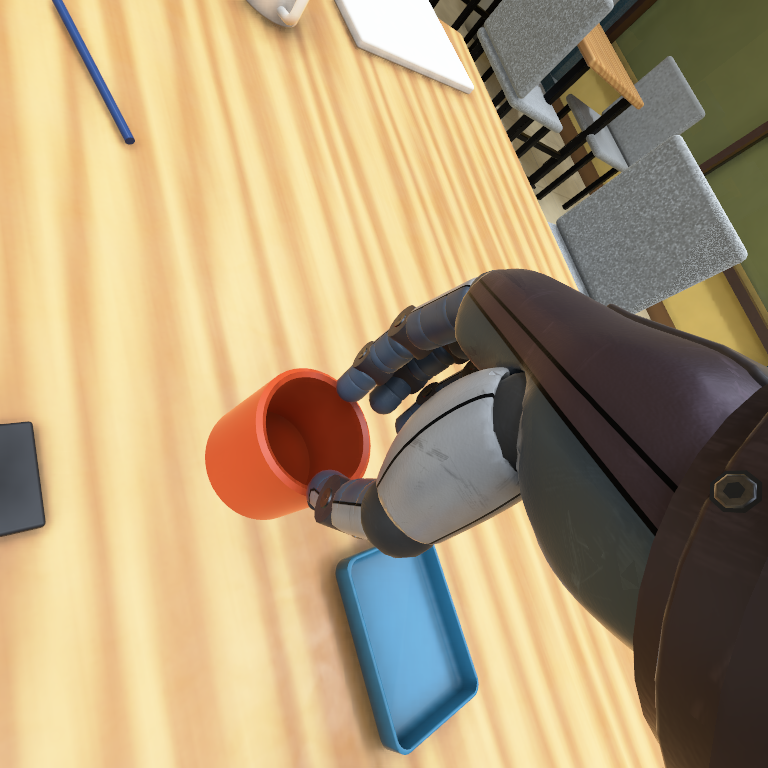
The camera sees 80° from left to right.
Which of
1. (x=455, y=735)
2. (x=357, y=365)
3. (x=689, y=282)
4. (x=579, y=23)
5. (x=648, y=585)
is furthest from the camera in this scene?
(x=579, y=23)

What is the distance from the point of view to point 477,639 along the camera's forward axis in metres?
0.401

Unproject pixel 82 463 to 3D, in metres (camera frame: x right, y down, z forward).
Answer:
(-0.180, 0.048, 0.272)

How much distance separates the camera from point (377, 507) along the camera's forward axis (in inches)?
3.82

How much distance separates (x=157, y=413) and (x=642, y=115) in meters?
3.521

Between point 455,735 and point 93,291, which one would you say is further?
point 455,735

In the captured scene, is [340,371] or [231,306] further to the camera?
[340,371]

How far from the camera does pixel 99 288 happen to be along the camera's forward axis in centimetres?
31.7

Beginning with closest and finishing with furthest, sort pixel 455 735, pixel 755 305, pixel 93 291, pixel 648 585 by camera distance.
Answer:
pixel 648 585 < pixel 93 291 < pixel 455 735 < pixel 755 305

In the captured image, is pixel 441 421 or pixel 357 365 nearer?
pixel 441 421

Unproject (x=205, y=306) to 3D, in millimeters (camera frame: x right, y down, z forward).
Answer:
(-142, -62, 362)

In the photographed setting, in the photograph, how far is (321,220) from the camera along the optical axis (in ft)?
1.595

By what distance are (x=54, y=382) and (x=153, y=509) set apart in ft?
0.323

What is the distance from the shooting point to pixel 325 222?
48.9 centimetres

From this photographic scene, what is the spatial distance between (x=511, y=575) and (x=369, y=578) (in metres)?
0.177

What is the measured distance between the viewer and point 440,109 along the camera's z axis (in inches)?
30.79

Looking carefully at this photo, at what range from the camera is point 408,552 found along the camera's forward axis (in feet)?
0.319

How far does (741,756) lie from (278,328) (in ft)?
1.283

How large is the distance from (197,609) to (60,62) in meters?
0.432

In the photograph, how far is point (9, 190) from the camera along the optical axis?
1.003ft

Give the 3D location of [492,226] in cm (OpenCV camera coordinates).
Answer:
(17.5, -25.4, 73.3)

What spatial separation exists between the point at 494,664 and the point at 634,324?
0.420 meters

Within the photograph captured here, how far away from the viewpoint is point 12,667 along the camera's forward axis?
0.731 ft
